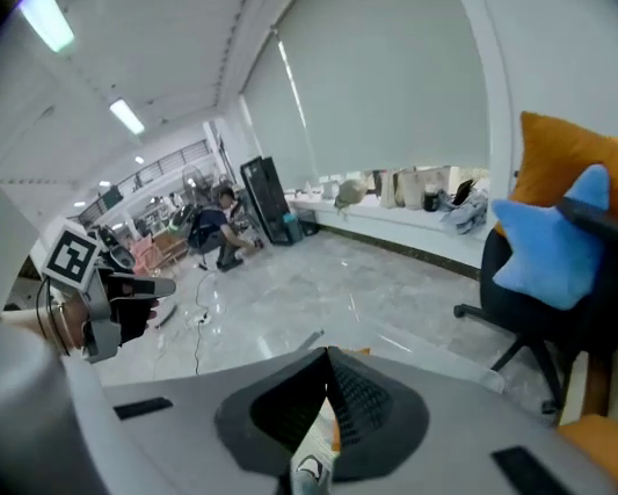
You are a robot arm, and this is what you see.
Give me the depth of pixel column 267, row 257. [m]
Approximately 1.973 m.
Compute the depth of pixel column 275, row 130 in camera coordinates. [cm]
Approximately 228.6 cm.
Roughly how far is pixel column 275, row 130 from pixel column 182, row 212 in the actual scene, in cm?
Approximately 164.1 cm.
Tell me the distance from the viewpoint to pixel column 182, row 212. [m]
Approximately 1.716 m.
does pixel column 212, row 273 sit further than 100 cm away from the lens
Yes.
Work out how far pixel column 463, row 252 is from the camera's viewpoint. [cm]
Approximately 80.2 cm.
